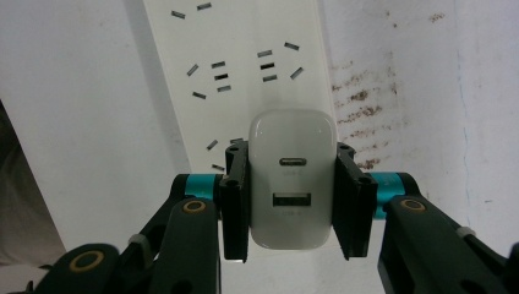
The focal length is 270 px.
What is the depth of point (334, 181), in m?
0.098
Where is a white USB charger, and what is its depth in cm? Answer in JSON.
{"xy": [293, 178], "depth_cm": 9.6}
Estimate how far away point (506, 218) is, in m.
0.175
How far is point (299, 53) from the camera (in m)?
0.135
